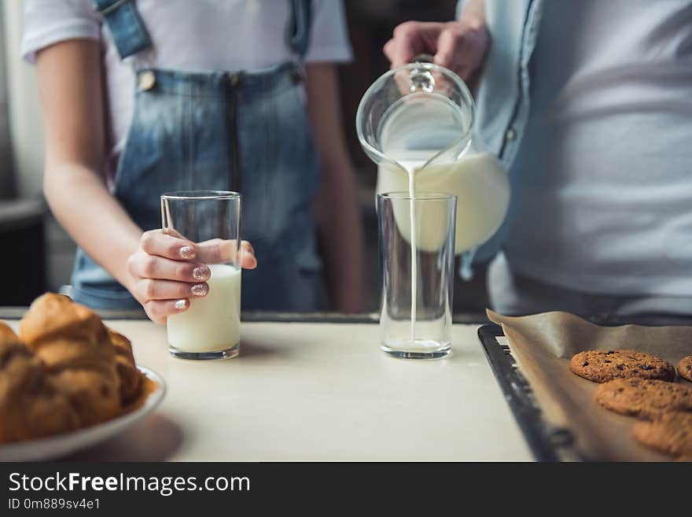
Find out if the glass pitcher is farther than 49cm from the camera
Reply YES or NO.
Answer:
YES.
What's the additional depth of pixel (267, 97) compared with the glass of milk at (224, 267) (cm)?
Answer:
33.0cm.
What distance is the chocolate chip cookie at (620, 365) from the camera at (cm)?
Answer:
90.3cm.
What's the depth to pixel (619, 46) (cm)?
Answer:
114.4cm.
